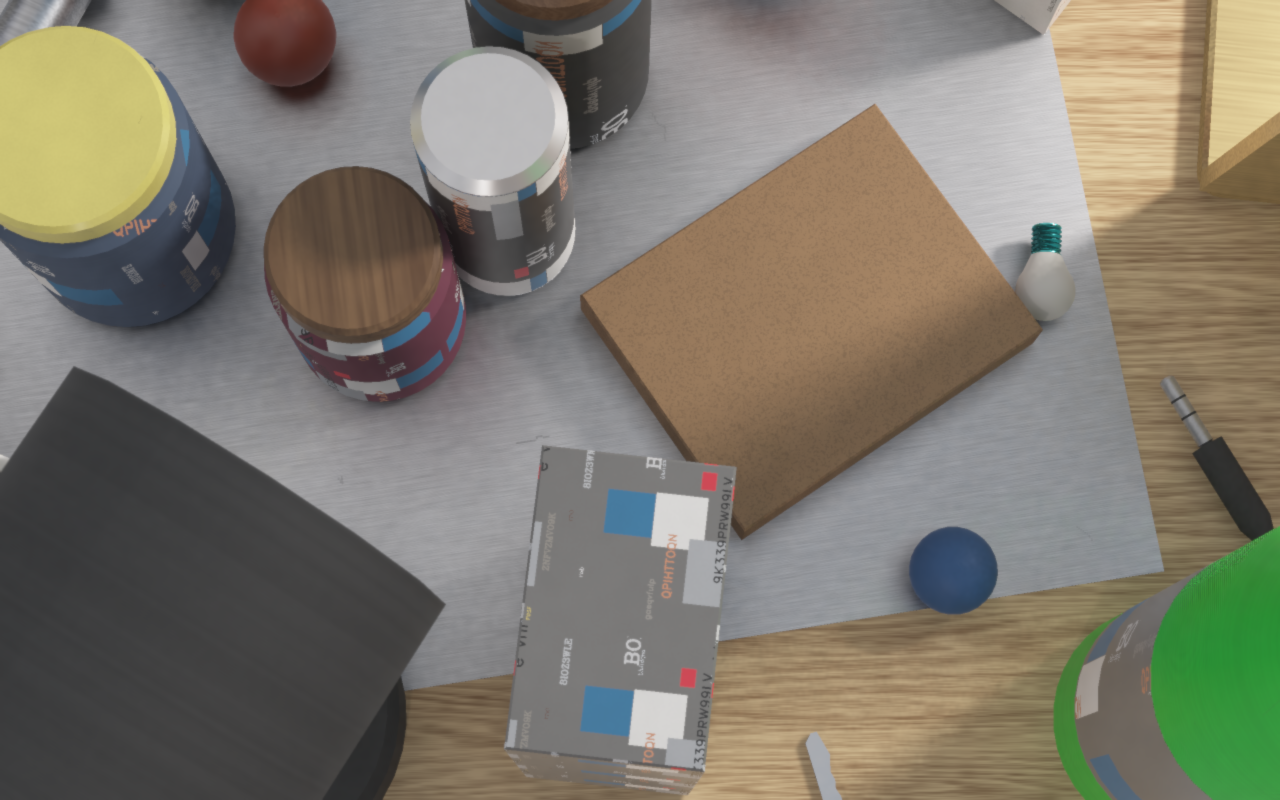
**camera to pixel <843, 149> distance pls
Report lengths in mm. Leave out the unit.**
848

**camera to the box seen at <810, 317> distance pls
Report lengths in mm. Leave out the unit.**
834

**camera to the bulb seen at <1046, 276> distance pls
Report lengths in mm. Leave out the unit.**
838

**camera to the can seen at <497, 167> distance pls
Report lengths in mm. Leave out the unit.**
728

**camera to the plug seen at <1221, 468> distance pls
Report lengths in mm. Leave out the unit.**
833

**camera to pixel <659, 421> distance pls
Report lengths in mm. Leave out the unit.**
844

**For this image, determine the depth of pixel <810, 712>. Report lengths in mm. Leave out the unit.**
824

